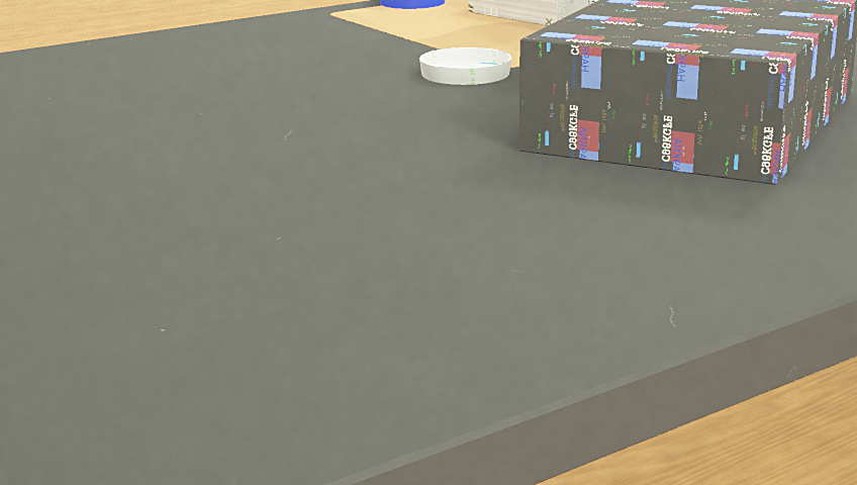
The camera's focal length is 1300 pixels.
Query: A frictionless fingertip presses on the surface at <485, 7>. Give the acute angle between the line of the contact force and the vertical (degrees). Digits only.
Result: 90
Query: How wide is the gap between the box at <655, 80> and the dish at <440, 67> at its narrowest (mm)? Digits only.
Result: 72
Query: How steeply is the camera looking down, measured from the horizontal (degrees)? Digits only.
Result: 21
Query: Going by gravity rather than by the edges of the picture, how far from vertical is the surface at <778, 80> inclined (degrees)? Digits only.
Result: 0
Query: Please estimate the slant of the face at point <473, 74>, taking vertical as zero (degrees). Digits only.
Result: 5
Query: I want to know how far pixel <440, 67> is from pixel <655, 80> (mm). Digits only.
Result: 217
